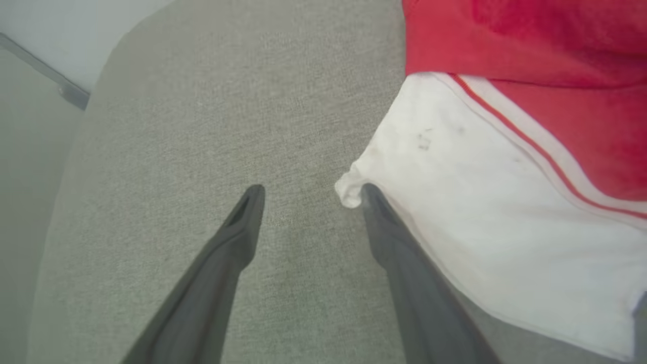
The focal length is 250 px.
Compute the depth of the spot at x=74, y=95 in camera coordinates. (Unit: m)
0.624

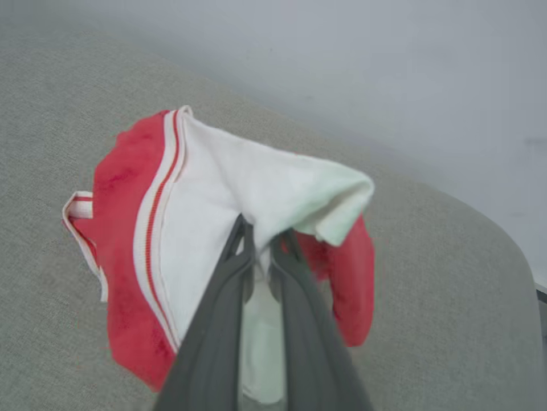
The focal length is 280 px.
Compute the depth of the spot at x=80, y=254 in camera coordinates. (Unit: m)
0.204

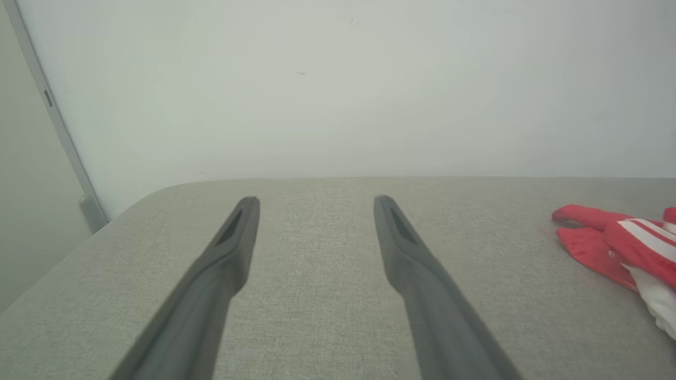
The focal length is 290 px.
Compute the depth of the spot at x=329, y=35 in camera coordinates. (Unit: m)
0.570

